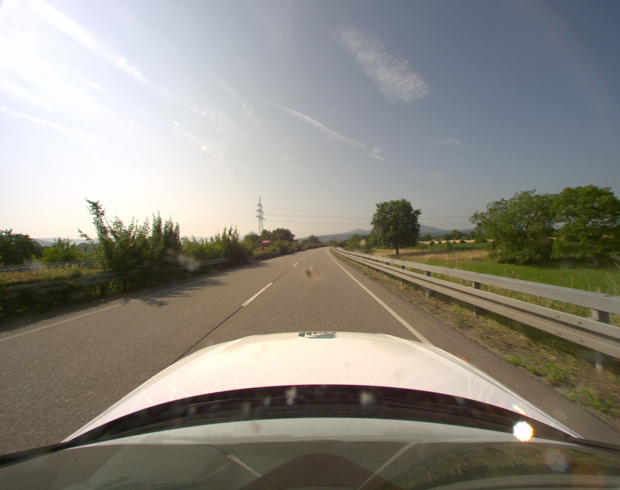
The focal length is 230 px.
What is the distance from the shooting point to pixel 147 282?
9.50m

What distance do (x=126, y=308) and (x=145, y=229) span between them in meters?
5.17

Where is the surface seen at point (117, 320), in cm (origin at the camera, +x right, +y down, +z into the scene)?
(-440, 169, 519)

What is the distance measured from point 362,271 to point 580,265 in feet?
138

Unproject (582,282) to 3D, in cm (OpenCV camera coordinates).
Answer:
(2748, 397, 2380)

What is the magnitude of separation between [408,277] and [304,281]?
451 cm

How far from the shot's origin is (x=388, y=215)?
71039 mm

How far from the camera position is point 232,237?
65.3 feet

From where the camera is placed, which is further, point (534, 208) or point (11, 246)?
point (11, 246)

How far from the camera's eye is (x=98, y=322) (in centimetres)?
507

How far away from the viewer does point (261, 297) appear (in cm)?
711

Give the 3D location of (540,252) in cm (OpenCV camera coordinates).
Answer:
(3542, 138, 3627)

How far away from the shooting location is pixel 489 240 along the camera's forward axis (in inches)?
1696

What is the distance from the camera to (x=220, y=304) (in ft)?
20.6

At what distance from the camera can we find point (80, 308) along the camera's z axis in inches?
254

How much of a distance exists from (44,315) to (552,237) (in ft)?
171

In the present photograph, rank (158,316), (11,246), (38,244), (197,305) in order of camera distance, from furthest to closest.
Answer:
(38,244)
(11,246)
(197,305)
(158,316)

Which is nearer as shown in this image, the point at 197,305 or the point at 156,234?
the point at 197,305

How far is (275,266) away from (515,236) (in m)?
43.7

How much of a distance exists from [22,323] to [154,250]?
15.3ft

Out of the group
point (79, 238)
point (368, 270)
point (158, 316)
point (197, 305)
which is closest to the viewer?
point (158, 316)

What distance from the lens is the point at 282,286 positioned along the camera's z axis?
29.9 ft

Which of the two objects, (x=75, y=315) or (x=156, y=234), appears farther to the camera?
(x=156, y=234)
